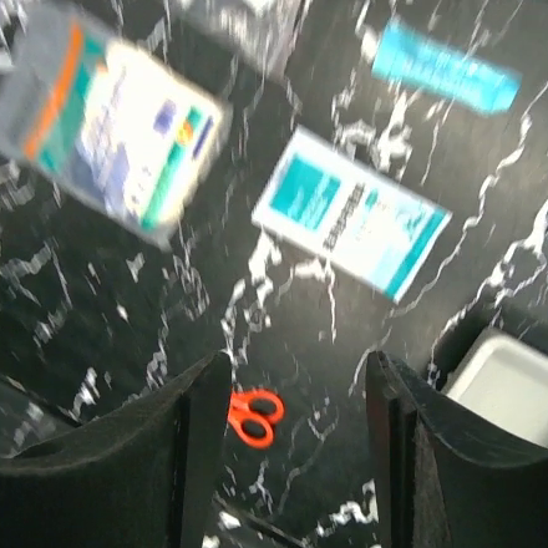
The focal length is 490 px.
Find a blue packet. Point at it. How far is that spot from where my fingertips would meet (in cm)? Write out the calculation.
Where the fingertips would meet: pixel (296, 358), depth ≈ 14.9 cm
Blue packet: pixel (410, 56), depth ≈ 25.6 cm
Ahead = object depth − fingertip depth = 25.6 − 14.9 = 10.7 cm
Right of the fingertips ≈ 5.4 cm
Down from the fingertips ≈ -14.6 cm
Distance = √(ahead² + right² + down²) = √(10.7² + 5.4² + (-14.6)²) = 18.9 cm
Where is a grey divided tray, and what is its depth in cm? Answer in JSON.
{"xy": [510, 382], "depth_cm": 30.5}
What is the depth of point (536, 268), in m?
0.28
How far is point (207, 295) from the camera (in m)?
0.31
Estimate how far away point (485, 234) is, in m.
0.28
